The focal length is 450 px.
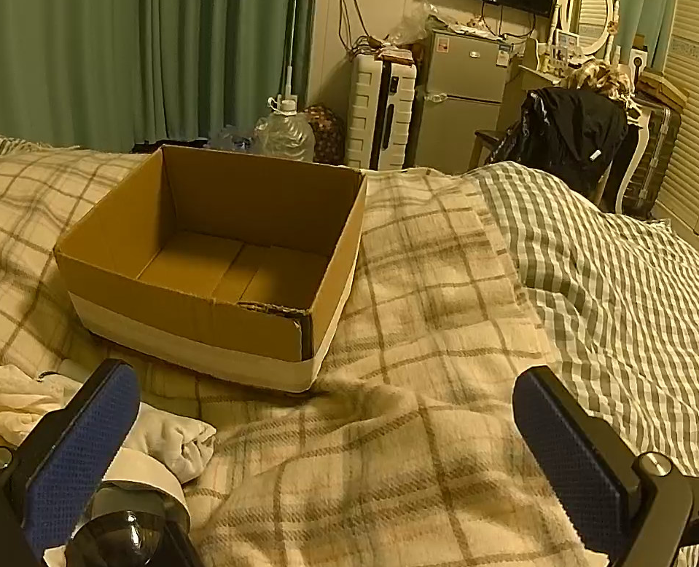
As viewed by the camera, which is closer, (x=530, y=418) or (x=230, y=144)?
(x=530, y=418)

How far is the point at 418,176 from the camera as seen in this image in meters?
0.606

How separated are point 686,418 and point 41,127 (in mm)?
1741

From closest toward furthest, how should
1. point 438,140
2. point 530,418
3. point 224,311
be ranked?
point 530,418 → point 224,311 → point 438,140

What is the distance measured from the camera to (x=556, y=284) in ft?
1.352

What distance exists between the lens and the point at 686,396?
1.163 feet

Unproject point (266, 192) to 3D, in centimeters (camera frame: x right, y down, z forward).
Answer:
(-8.3, -9.1, 43.8)

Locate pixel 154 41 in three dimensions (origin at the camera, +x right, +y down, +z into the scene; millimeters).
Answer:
(-1024, -1254, 1952)

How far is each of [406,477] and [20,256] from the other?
389mm

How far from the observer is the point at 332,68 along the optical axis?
85.83 inches

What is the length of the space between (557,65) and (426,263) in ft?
7.186

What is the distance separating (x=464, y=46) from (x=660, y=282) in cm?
170.8

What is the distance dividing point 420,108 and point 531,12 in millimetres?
940

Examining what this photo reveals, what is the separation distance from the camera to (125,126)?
1976 millimetres

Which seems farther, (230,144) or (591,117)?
(230,144)

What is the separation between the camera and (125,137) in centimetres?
201.1

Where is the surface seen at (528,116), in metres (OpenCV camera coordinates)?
(0.618, -0.557, 1.373)

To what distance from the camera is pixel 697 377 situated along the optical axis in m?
0.375

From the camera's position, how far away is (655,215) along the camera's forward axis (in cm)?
232.9

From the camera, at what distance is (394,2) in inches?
77.70

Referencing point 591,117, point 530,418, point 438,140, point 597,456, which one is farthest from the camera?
point 438,140

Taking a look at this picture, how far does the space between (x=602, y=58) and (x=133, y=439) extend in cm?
282.6

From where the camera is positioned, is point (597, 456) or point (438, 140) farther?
point (438, 140)
